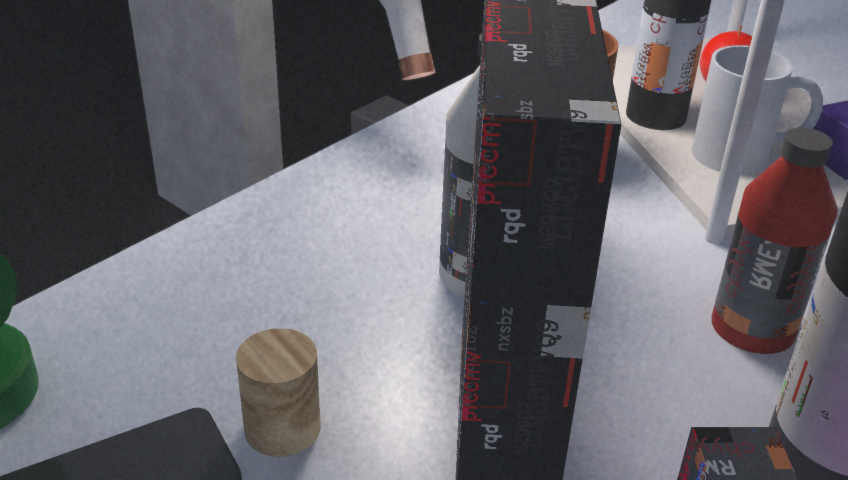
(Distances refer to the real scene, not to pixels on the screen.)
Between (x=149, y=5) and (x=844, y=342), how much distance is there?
1.63 meters

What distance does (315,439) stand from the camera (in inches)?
25.23

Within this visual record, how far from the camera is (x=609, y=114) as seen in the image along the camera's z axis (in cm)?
40.8

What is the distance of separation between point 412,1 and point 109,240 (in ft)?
4.55

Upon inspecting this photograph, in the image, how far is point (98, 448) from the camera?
0.62m

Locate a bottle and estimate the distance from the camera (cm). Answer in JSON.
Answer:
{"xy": [777, 247], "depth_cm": 66.8}

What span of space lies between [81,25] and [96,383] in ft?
8.21

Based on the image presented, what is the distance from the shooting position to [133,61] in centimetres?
275.2

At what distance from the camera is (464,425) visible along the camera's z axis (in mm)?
512

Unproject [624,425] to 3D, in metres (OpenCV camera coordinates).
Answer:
(0.134, 0.124, 0.660)

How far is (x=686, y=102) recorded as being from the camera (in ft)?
3.12

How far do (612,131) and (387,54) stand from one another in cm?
248.3

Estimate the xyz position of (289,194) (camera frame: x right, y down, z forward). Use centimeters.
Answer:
(-11.9, -4.0, 87.4)

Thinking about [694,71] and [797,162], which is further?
[694,71]

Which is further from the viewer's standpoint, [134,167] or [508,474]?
[134,167]

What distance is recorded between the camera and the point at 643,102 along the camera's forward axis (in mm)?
952

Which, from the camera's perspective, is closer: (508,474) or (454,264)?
(508,474)

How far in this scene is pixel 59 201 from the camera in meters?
2.18

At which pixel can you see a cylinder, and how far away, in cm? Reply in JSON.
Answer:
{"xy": [279, 391], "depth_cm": 59.6}
